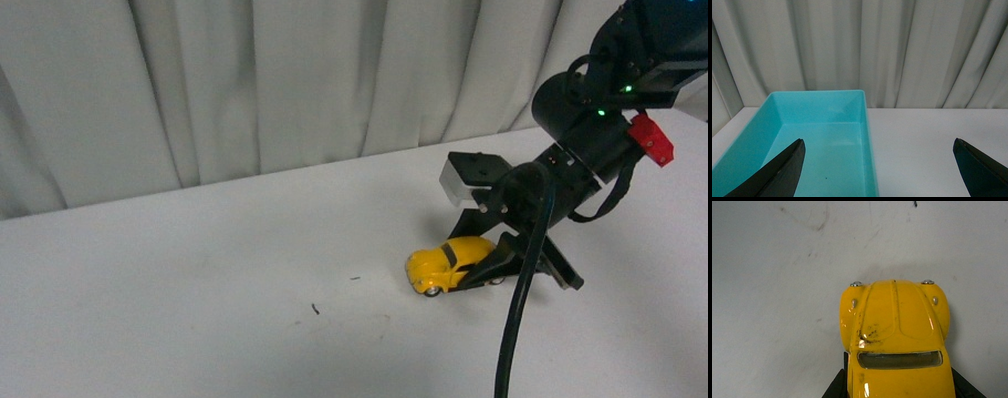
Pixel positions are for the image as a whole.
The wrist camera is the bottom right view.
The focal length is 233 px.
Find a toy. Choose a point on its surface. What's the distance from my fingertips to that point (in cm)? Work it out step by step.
Where the fingertips would meet: pixel (884, 375), depth: about 10.0 cm
Toy: pixel (896, 356), depth: about 8.3 cm
Ahead = object depth - fingertip depth = 8.3 - 10.0 = -1.7 cm
Right of the fingertips: about 0.3 cm
Down from the fingertips: about -1.1 cm
Total distance = sqrt(ahead^2 + right^2 + down^2) = sqrt((-1.7)^2 + 0.3^2 + (-1.1)^2) = 2.0 cm
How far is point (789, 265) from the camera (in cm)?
12.6
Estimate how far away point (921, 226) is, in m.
0.13
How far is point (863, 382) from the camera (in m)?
0.08
